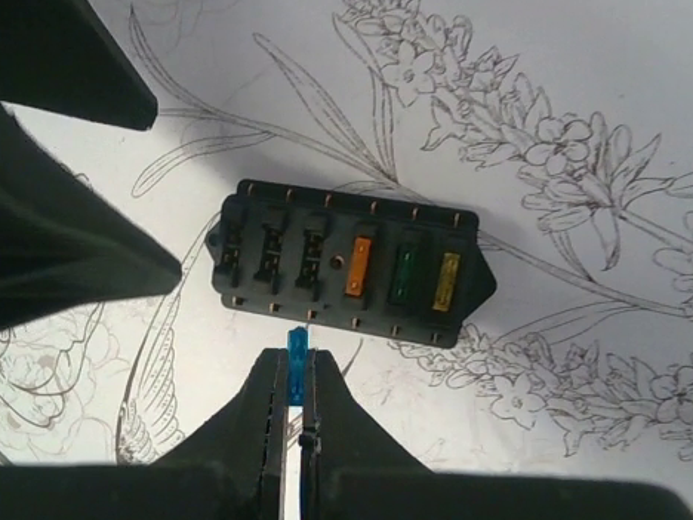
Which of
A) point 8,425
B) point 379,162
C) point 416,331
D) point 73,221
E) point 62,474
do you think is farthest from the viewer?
point 8,425

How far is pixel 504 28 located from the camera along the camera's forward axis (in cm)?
22.5

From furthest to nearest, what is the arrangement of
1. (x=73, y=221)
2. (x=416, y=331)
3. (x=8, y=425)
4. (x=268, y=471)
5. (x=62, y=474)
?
(x=8, y=425)
(x=416, y=331)
(x=73, y=221)
(x=268, y=471)
(x=62, y=474)

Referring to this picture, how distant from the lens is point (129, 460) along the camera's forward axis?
0.25m

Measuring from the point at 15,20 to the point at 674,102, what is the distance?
217mm

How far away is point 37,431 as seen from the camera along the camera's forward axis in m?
0.26

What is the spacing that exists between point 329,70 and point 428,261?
0.291 feet

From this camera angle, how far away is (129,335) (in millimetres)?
248

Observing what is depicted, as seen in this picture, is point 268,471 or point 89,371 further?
point 89,371

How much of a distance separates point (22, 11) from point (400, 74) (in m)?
0.13

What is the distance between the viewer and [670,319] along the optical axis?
0.717 ft

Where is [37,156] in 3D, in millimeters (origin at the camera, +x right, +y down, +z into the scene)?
(-62, -21, 113)

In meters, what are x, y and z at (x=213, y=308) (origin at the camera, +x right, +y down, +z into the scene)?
(-0.056, 0.021, 0.242)

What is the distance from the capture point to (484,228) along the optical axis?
0.744 feet

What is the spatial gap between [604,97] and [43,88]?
0.19 metres

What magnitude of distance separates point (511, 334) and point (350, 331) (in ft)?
0.20

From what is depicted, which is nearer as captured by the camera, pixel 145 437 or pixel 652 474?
pixel 652 474

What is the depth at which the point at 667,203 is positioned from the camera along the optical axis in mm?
218

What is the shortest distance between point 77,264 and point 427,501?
13.4cm

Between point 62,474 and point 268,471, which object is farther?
point 268,471

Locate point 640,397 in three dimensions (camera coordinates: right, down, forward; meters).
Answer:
(0.109, 0.051, 0.220)

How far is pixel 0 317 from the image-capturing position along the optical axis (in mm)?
143

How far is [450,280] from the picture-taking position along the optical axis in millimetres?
200
